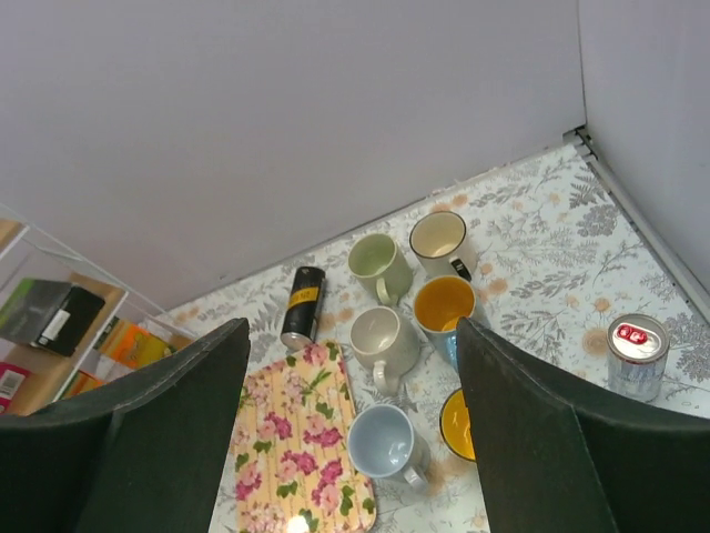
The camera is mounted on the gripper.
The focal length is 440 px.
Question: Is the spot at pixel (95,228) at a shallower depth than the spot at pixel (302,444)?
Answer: nope

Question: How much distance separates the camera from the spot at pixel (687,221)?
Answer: 54 cm

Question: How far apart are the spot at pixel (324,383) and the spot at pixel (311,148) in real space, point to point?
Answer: 39 cm

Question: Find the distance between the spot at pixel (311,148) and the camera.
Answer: 74 cm

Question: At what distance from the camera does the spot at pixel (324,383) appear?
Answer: 70 cm

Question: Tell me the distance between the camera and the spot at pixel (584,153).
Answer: 74 cm

